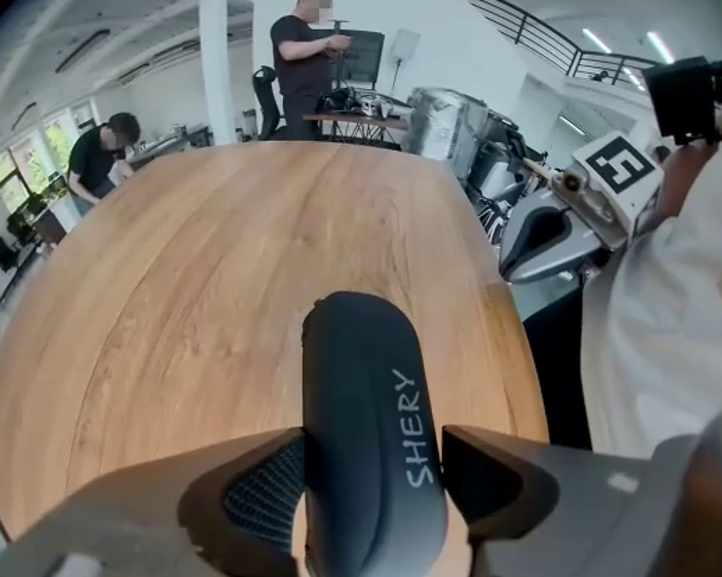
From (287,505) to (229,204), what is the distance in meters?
0.375

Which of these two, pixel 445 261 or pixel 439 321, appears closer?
pixel 439 321

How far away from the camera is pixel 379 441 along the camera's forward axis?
0.064 metres

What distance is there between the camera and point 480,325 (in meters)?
0.206

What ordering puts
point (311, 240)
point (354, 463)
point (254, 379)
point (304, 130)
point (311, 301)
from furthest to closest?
1. point (304, 130)
2. point (311, 240)
3. point (311, 301)
4. point (254, 379)
5. point (354, 463)

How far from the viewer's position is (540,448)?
0.043 meters

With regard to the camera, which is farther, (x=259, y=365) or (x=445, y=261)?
(x=445, y=261)

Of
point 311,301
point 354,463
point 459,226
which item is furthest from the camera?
point 459,226

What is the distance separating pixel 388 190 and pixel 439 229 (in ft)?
0.417

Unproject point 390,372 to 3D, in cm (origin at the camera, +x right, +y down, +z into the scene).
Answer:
(1.3, 3.6, 8.5)

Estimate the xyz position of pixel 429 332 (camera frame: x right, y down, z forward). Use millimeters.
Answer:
(66, 41, 193)

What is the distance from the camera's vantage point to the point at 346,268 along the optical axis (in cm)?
23.3

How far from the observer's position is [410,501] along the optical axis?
50 millimetres

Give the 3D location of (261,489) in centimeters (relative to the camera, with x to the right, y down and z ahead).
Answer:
(-3.1, 5.9, 4.3)

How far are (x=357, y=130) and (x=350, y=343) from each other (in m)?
2.735

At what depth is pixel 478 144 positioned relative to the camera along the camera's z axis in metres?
1.826

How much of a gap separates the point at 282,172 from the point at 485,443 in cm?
47.5

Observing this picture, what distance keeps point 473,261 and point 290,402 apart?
0.278 metres

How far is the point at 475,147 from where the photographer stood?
1.782m

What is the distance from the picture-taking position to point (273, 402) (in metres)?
0.138

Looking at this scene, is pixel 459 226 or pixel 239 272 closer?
pixel 239 272

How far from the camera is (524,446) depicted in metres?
0.046

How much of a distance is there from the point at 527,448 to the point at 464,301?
19.4 cm
